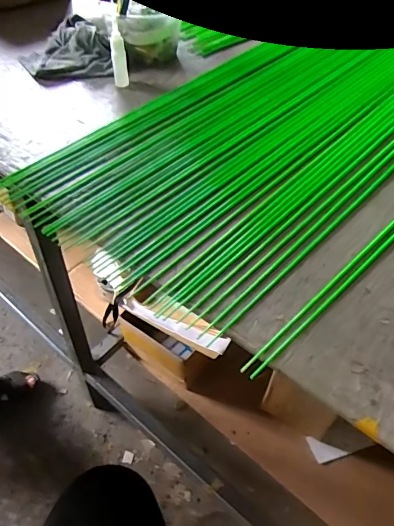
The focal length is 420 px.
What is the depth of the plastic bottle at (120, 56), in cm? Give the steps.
Edges: (113, 17), (123, 88)
Physical size ≈ 11.8 cm
Size in the image = √((123 − 113)² + (88 − 17)²) = 72 px
Distance from the camera = focal length × physical size ÷ size in the image = 420 × 11.8 ÷ 72 = 68.8 cm
